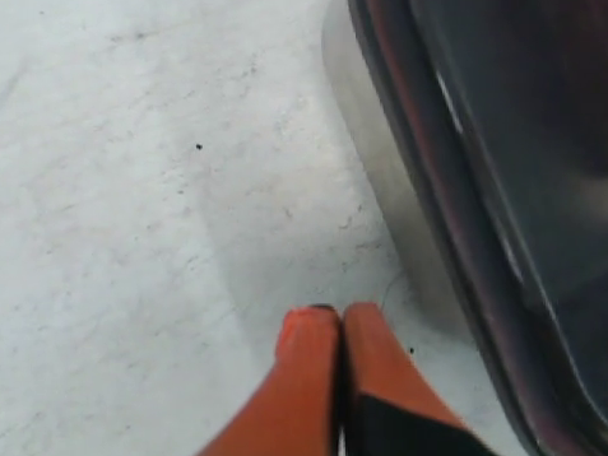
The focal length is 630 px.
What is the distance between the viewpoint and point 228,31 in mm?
183

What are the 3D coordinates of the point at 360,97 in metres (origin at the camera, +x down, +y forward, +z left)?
(-0.041, 0.194, -0.018)

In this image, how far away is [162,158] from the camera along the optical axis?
177 millimetres

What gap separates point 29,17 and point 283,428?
0.139 m

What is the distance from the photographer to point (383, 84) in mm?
123

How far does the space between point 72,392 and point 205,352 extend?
0.035 metres

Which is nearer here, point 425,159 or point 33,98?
point 425,159

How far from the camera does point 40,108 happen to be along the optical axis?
0.168m

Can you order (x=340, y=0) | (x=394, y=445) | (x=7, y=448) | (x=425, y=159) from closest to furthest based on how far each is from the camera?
1. (x=394, y=445)
2. (x=425, y=159)
3. (x=7, y=448)
4. (x=340, y=0)

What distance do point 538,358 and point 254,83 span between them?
110mm

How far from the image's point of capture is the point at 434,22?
12.8 cm

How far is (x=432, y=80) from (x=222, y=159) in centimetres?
7.7

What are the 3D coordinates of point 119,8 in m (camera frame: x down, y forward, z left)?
(-0.061, 0.174, 0.051)

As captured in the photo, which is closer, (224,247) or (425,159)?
(425,159)

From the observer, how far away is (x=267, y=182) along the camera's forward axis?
18.5 centimetres

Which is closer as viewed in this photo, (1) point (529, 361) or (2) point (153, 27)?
(1) point (529, 361)

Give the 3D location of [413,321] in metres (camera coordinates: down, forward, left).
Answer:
(0.029, 0.197, -0.034)

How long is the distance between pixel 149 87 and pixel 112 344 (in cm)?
7.1

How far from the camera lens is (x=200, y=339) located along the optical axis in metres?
0.179

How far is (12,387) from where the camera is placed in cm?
16.6

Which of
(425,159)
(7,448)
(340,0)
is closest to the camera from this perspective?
(425,159)

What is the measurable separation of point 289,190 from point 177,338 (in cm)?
5.2

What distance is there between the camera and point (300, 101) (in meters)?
0.189
